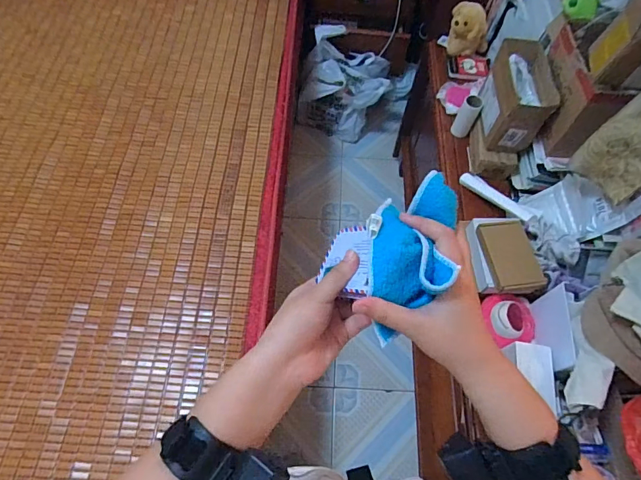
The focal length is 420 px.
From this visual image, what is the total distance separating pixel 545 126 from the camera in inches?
35.25

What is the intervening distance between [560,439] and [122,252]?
2.986ft

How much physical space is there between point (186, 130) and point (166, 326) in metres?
0.545

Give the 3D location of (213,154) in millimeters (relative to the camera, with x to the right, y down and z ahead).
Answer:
(-282, -224, 1100)

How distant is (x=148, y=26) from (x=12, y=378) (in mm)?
1102

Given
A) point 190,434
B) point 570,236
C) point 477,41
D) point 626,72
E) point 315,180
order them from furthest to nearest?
1. point 315,180
2. point 477,41
3. point 570,236
4. point 626,72
5. point 190,434

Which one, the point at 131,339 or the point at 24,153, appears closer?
the point at 131,339

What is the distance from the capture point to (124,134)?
1128mm

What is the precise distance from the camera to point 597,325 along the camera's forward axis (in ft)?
2.168

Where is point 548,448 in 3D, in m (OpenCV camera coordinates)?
(0.170, 0.155, 0.312)

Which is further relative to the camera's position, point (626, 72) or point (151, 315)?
point (151, 315)

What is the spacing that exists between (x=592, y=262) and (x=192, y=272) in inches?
32.49

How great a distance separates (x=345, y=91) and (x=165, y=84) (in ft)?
2.398

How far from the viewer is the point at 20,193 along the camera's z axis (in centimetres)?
102.8

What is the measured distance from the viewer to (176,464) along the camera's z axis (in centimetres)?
30.0

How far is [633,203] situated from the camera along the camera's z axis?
2.430ft

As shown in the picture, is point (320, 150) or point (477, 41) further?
point (320, 150)

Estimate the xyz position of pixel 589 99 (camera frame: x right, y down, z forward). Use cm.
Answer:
(49.2, -25.6, 76.5)

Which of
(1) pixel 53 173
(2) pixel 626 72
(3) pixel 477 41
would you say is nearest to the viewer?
(2) pixel 626 72

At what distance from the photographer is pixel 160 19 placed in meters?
1.373

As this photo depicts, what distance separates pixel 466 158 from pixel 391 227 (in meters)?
0.780

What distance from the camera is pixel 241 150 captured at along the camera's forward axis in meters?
1.110

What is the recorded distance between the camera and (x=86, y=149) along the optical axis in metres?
1.101
